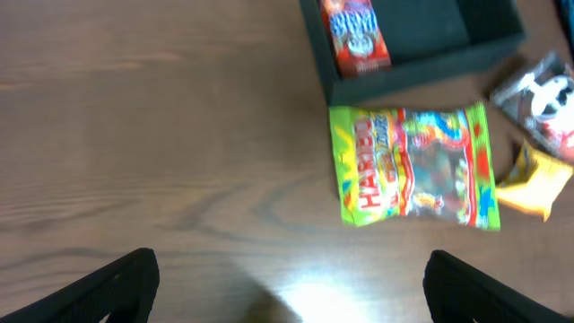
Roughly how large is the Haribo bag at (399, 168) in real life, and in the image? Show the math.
Actual size ≈ 17.4 cm
Edges: (337, 170), (491, 166)
Apparent size = sqrt((491 - 337)^2 + (170 - 166)^2) = 154 px
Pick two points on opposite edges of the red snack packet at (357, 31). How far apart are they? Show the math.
Actual size ≈ 5.4 cm
Edges: (333, 39), (378, 26)
Apparent size = sqrt((378 - 333)^2 + (39 - 26)^2) = 47 px
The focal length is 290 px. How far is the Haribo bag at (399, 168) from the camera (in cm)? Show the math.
Depth = focal length * actual size / apparent size = 290 * 17.4 / 154 = 32.8 cm
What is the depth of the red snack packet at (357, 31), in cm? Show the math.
Depth = focal length * actual size / apparent size = 290 * 5.4 / 47 = 33.3 cm
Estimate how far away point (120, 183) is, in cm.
37.3
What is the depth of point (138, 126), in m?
0.382
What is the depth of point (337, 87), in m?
0.302
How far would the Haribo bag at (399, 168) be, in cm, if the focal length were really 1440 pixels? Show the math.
Depth = focal length * actual size / apparent size = 1440 * 17.4 / 154 = 162.7 cm
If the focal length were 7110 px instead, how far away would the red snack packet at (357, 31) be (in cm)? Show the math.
Depth = focal length * actual size / apparent size = 7110 * 5.4 / 47 = 816.9 cm
